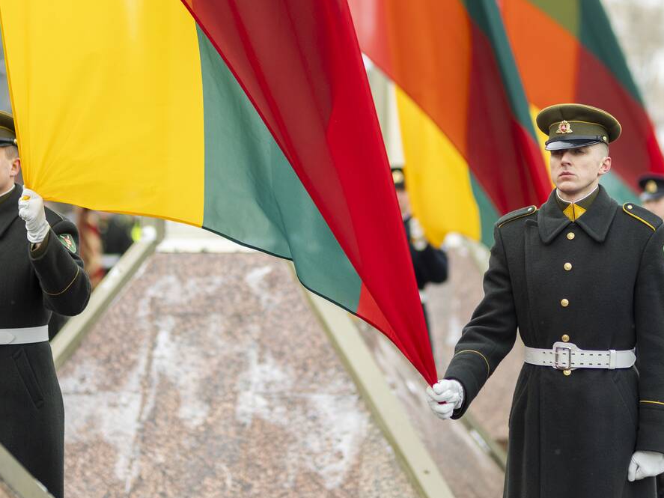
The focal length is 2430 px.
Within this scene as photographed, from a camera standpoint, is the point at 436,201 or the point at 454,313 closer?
the point at 436,201

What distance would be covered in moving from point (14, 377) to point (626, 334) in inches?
79.4

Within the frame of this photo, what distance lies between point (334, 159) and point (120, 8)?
91cm

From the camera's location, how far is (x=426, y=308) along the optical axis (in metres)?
16.0

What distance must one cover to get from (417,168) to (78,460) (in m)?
3.67

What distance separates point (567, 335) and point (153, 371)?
13.8 ft

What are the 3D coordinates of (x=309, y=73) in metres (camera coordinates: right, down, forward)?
(-0.07, -0.58, 8.05)

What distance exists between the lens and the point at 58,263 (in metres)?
7.57

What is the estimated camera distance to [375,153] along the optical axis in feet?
26.2

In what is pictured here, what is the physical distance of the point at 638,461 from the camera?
723 centimetres

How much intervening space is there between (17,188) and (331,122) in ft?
3.84

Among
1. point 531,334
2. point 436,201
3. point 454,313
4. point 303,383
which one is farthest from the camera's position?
point 454,313

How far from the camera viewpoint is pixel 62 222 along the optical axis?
8.14m

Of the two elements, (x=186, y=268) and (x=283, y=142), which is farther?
(x=186, y=268)

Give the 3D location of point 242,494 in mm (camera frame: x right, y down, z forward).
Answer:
(-374, 1031, 10195)

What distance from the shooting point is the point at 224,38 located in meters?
7.96

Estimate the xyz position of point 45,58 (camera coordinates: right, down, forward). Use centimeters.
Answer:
(-93, -62, 783)

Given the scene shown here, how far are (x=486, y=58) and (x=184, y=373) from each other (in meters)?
2.14

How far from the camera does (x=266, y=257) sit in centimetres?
1274

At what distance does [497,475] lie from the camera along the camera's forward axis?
1245 cm

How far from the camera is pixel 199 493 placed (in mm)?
10218

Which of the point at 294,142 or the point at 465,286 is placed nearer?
the point at 294,142

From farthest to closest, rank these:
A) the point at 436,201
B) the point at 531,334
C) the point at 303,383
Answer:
the point at 436,201 > the point at 303,383 > the point at 531,334
